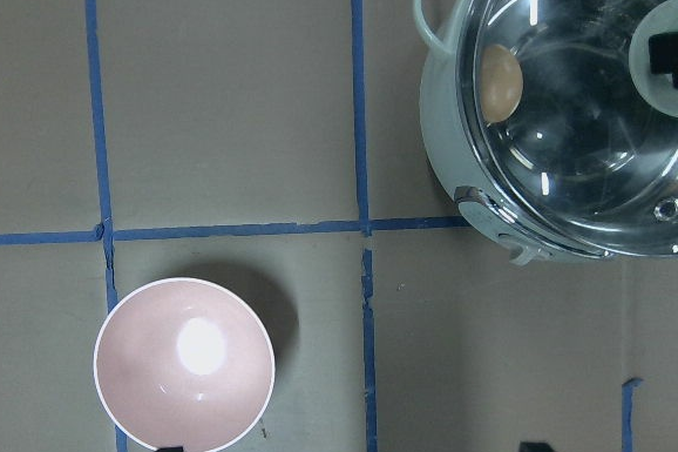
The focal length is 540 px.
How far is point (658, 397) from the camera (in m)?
0.506
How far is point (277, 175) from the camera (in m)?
0.498
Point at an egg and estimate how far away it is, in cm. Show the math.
Pixel: (502, 82)
Endpoints: (501, 46), (501, 121)
Size in pixels = 121 - 46 = 75 px
Physical size ~ 5.6 cm
Distance = focal length * physical size / size in pixels = 540 * 5.6 / 75 = 40.3 cm
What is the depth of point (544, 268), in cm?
49.9
